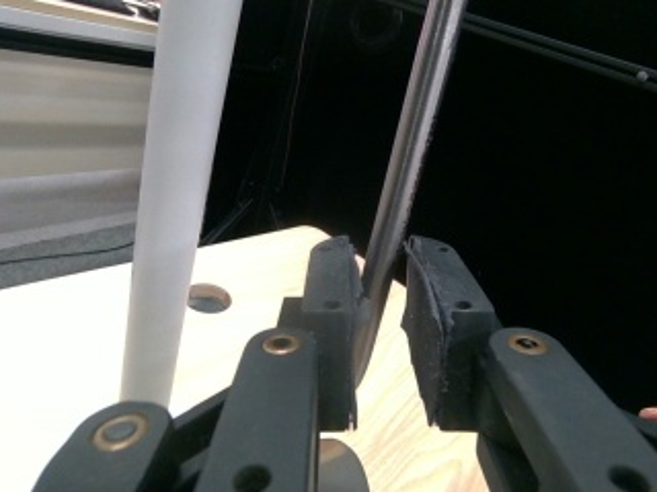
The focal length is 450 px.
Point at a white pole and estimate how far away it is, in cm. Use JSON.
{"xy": [177, 220], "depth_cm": 13.0}
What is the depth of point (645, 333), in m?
1.019
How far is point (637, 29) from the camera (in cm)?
91.7
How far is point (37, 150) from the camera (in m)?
1.319
